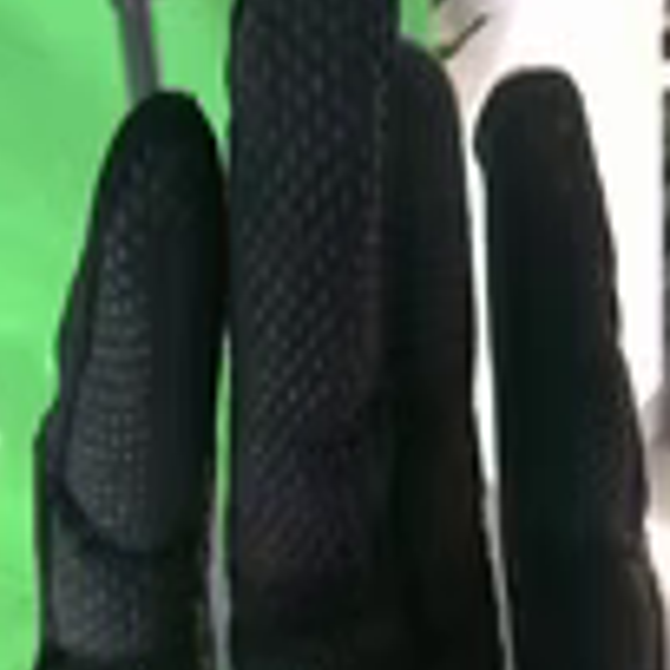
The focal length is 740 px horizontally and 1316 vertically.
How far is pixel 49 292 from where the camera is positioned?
114.9 cm

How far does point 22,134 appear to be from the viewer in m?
1.112

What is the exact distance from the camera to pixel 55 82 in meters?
1.131

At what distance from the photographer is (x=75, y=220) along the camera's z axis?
3.813ft
